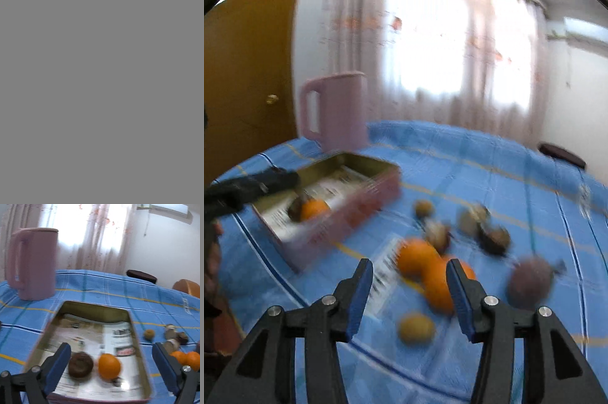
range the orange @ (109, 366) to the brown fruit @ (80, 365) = 0.04m
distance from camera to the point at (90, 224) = 1.21m
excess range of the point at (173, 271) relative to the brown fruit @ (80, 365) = 2.03m
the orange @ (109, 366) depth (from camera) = 0.14m
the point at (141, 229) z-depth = 2.20m
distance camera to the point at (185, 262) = 1.97m
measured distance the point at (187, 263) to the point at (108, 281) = 2.45m
